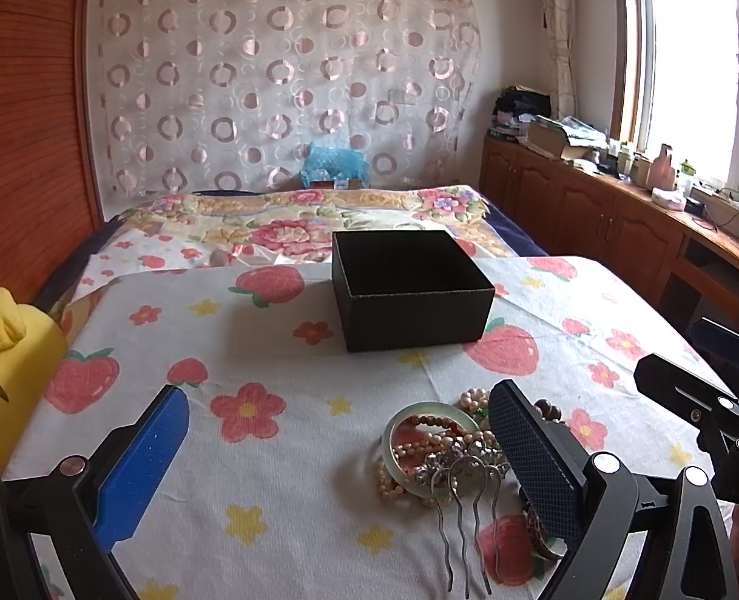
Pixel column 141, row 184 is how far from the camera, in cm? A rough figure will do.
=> Roughly 183 cm.
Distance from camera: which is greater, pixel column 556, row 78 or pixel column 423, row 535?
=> Pixel column 556, row 78.
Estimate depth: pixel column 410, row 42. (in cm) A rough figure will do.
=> Roughly 176 cm.
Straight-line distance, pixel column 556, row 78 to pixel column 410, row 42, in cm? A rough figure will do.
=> Roughly 89 cm.
